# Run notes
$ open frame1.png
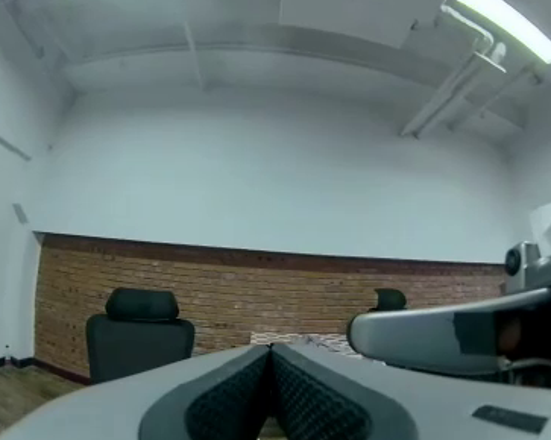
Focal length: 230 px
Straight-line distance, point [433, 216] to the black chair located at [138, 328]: 8.2 ft.
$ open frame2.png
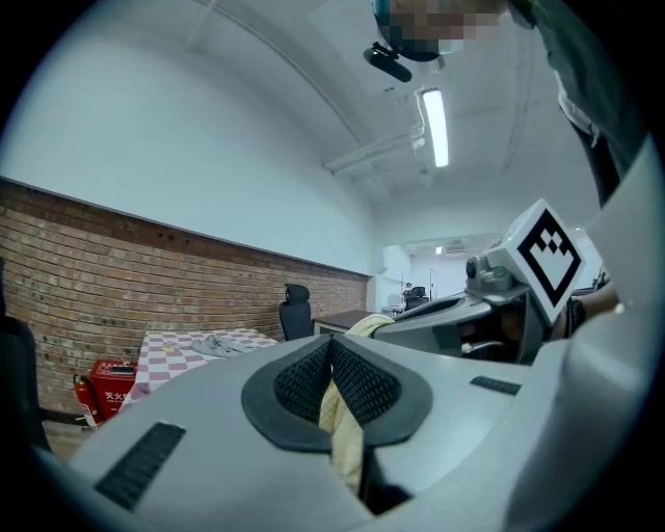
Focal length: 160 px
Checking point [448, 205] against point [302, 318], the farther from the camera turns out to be point [448, 205].
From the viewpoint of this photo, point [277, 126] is 4.3 ft away.
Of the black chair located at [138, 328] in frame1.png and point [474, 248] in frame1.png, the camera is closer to the black chair located at [138, 328] in frame1.png.
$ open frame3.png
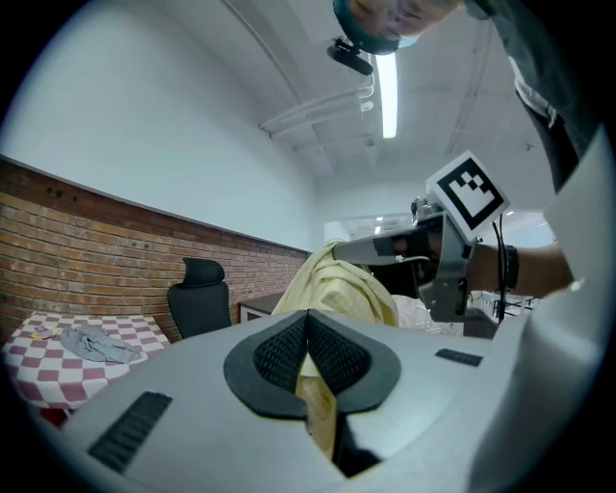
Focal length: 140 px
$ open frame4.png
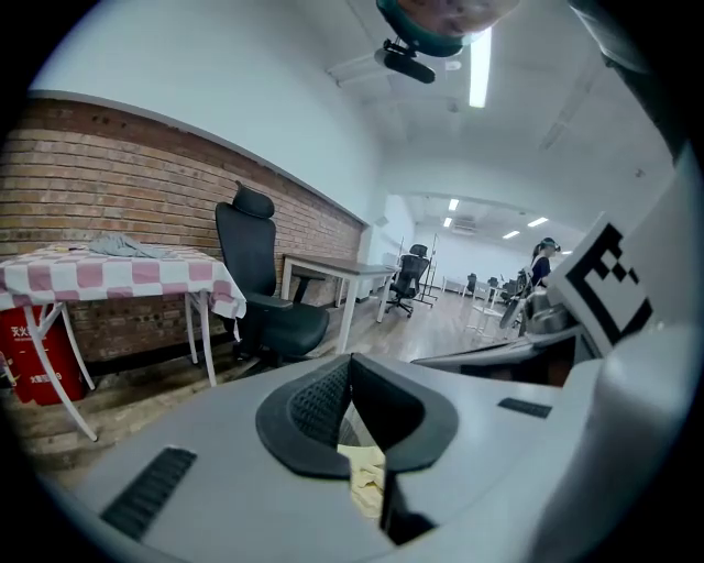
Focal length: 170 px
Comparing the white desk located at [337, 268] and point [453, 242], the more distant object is point [453, 242].
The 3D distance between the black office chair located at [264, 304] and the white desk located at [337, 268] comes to 2.3 ft.
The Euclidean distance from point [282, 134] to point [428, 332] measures 8.8 ft.
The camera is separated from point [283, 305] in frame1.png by 5.8 ft.
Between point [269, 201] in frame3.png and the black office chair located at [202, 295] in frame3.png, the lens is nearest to the black office chair located at [202, 295] in frame3.png.
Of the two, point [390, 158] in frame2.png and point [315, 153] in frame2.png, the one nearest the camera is point [315, 153] in frame2.png.
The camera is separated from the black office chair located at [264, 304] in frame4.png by 1.8 ft.
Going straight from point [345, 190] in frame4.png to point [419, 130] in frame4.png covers 6.7 ft.
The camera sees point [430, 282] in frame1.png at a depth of 6.4 ft.
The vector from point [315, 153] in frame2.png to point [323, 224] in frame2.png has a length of 3.2 ft.
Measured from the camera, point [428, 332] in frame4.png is 6.8 ft away.
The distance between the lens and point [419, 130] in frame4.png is 7.4 ft.
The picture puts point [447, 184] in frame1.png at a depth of 7.0 ft.
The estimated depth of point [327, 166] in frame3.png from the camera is 8.8 ft.
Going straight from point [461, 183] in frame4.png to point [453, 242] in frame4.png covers 12.1 ft.
